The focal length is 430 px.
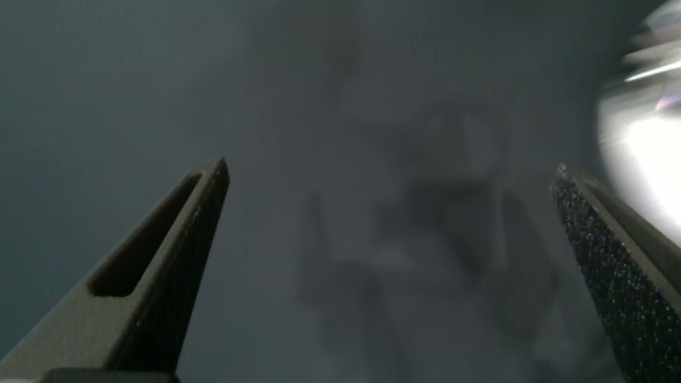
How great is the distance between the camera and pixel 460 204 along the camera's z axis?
0.700 ft

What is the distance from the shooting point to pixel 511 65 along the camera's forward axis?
0.208 metres

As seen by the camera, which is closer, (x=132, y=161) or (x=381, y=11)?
(x=381, y=11)

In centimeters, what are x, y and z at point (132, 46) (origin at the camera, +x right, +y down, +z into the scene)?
(-11.5, -8.0, 23.9)

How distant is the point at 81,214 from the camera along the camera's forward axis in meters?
0.247

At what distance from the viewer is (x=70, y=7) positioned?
24.5 cm

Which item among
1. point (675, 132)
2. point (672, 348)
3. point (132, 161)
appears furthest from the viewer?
point (132, 161)

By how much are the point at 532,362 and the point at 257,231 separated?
0.155 metres

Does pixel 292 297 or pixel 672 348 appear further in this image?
pixel 292 297

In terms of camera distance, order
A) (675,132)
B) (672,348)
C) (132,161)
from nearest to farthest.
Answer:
(672,348) → (675,132) → (132,161)

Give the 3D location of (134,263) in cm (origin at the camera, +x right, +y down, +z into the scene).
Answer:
(-4.2, 1.5, 8.8)

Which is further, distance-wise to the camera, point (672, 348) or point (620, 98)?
point (620, 98)

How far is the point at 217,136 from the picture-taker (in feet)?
0.764

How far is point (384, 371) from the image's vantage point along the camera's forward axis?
222mm

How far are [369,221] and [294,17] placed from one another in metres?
0.114

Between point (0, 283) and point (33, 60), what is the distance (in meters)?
0.132

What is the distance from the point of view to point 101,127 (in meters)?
0.243

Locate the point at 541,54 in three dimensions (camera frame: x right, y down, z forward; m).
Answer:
(0.099, -0.067, 0.205)

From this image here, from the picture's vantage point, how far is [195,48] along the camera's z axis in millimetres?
234

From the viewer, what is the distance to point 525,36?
206mm

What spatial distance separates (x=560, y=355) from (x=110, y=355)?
20.8cm

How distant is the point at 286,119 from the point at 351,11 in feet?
0.214
